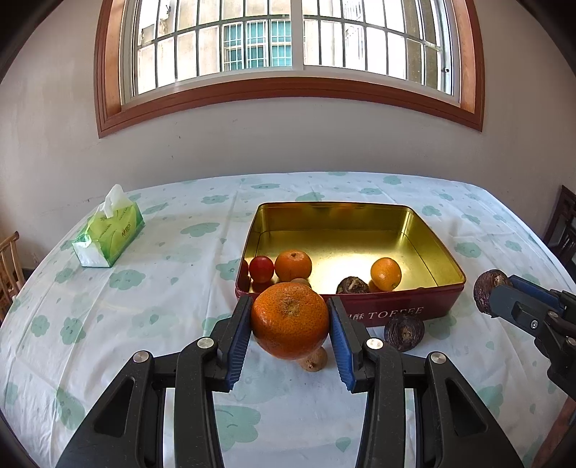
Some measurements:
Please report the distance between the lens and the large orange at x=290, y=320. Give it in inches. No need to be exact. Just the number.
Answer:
4
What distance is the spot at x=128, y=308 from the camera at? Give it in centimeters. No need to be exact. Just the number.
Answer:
21
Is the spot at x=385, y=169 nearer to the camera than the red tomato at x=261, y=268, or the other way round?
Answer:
red tomato at x=261, y=268
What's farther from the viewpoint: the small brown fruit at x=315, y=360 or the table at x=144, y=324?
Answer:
table
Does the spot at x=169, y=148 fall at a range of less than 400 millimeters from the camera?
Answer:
No
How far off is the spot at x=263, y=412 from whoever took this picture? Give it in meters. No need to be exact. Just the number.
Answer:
0.14
